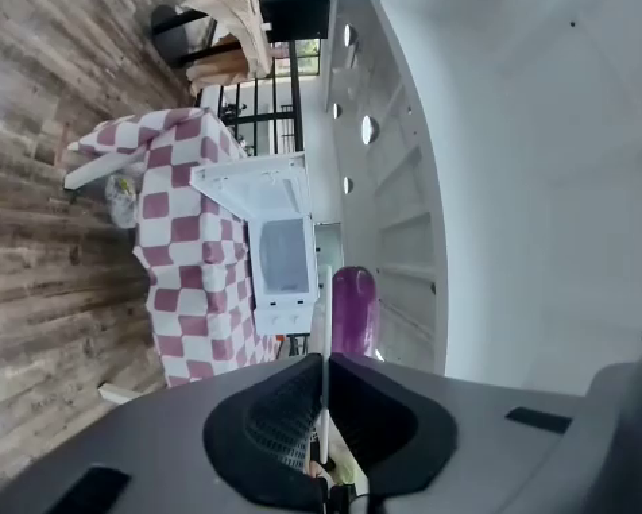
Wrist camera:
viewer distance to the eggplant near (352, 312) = 0.15 meters.
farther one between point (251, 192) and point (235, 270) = Point (235, 270).
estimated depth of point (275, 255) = 0.75 meters.
